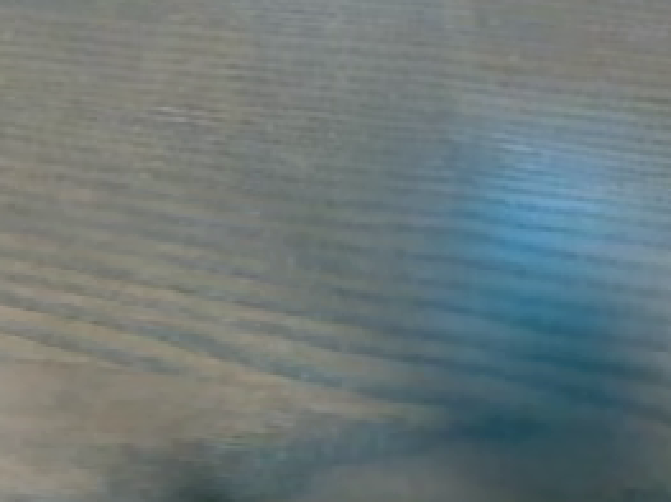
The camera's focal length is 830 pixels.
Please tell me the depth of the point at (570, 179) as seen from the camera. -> 23.0 cm
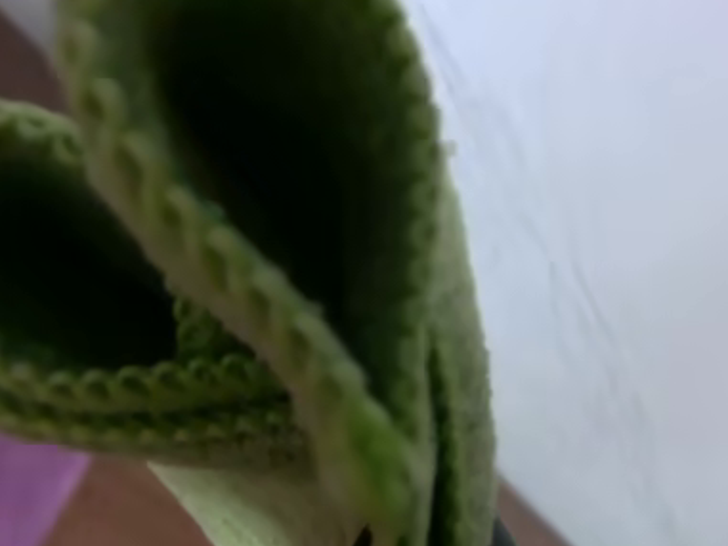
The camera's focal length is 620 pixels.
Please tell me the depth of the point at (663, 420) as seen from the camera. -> 49.7 cm
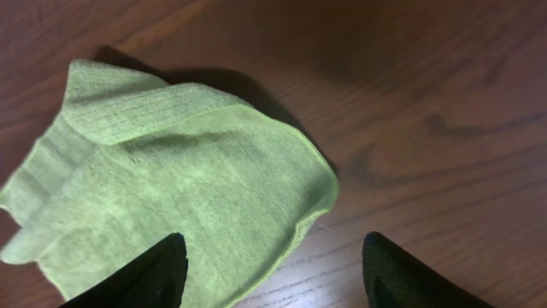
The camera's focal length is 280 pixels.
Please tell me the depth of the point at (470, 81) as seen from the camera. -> 22.7 cm
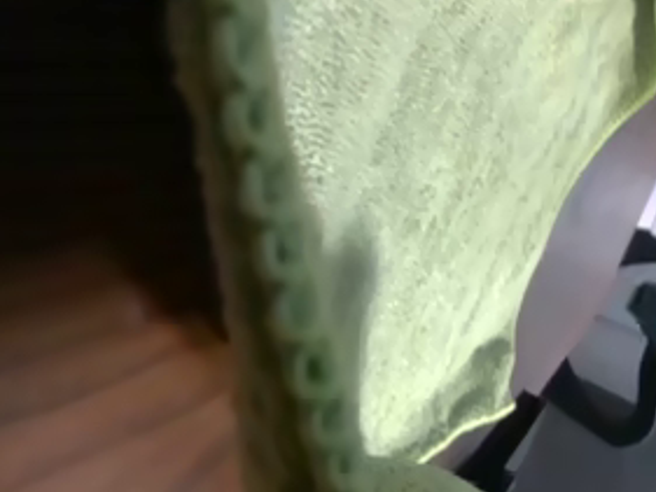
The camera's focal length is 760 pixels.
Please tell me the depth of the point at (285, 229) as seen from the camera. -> 8.3 cm
